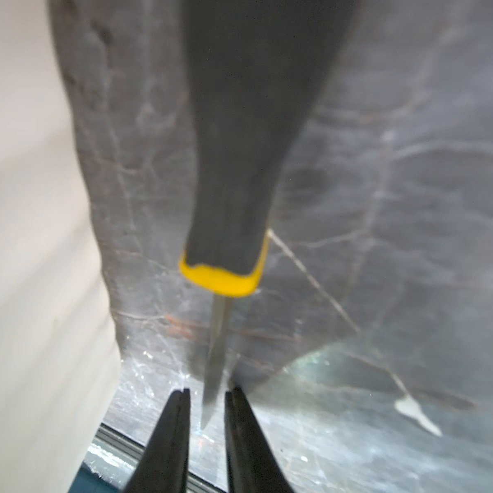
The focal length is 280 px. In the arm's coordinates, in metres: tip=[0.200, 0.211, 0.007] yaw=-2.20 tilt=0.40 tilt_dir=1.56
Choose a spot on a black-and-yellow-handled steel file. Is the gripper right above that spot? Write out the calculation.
Black-and-yellow-handled steel file: pixel (260, 47)
Where the gripper would land: (214, 386)
Gap right in the picture: about 0.004 m
Gap up in the picture: about 0.096 m
Picture right, in the arm's axes = (cos(yaw), sin(yaw)) = (cos(-2.20), sin(-2.20)) = (-0.589, -0.808)
Picture up, in the arm's axes = (-sin(yaw), cos(yaw)) = (0.808, -0.589)
Move = gap right * picture right + gap up * picture up = 0.004 * (-0.589, -0.808) + 0.096 * (0.808, -0.589) = (0.075, -0.060) m
New position = tip + move = (0.200, 0.211) + (0.075, -0.060) = (0.275, 0.151) m
Distance to move = sqrt(0.075^2 + (-0.060)^2) = 0.096 m
Lined up (within 0.02 m)? 0.096 >= 0.02, so no
